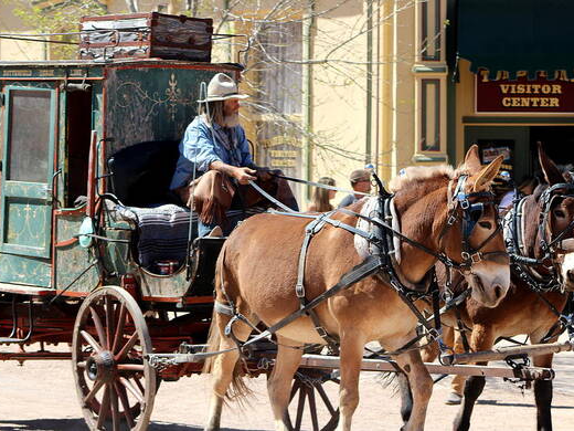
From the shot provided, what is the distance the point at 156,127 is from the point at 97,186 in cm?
131

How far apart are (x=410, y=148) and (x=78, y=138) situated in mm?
14196

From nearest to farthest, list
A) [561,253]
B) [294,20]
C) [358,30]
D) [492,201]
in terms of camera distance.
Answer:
[492,201] < [561,253] < [294,20] < [358,30]

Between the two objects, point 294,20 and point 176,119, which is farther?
point 294,20

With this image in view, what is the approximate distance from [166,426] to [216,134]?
2749mm

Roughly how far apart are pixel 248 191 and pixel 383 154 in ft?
49.2

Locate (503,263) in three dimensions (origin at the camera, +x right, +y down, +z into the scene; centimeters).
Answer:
(122, 27, 1354)

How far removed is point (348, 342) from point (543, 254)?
3210 millimetres

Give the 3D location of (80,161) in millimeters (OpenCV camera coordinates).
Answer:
(-1611, -417, 18745)

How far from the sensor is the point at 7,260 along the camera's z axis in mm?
18524

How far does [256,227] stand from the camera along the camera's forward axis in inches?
635

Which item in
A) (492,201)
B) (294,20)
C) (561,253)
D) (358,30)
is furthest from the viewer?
(358,30)

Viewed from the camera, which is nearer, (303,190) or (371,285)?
(371,285)

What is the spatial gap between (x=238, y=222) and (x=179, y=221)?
24.2 inches

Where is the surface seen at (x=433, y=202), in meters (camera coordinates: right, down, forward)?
(0.84, -0.07, 13.87)

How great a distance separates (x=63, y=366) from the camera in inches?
1018

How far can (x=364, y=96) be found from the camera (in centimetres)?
3328

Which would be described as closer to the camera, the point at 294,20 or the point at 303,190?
the point at 294,20

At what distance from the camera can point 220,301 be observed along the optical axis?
16.3 metres

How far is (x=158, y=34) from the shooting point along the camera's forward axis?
18.0 m

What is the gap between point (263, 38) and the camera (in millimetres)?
31890

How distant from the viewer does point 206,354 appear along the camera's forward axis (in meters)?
16.1

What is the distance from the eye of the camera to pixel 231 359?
16358 mm
